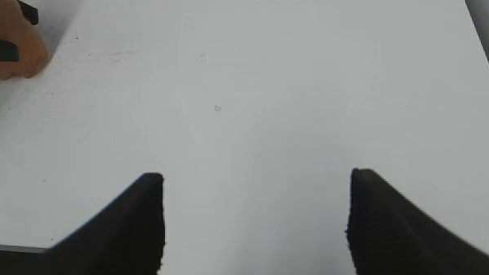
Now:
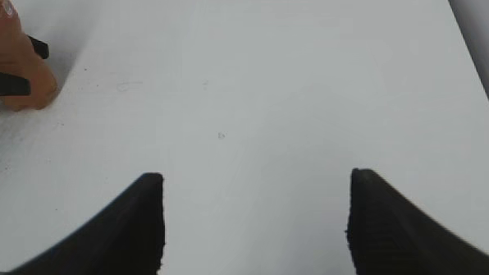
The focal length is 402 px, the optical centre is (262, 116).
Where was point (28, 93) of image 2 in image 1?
[16, 59]
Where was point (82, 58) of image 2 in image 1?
[74, 26]
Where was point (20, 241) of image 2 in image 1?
[6, 212]
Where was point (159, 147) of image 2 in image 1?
[152, 119]
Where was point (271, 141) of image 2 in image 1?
[269, 116]
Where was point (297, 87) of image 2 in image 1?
[297, 61]
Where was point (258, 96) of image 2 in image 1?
[256, 69]
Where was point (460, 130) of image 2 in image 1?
[464, 108]
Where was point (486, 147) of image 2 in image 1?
out of view
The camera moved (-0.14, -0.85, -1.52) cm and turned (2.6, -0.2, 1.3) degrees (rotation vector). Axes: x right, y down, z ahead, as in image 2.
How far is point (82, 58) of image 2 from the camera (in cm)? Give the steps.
Match in image 1: (74, 26)
Lens distortion: small
With the camera's turn undone = (74, 26) rotated by (-2.6, 0.2, -1.3) degrees = (76, 49)
Parallax in y = 49 - 58 = -9 px, too small to triangulate
Depth by eye ~ 52.2 cm
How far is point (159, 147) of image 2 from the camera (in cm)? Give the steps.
Match in image 1: (152, 119)
Lens distortion: small
With the camera's turn undone = (152, 119) rotated by (-2.6, 0.2, -1.3) degrees = (154, 140)
Parallax in y = 140 - 147 = -7 px, too small to triangulate
Depth by eye ~ 43.7 cm
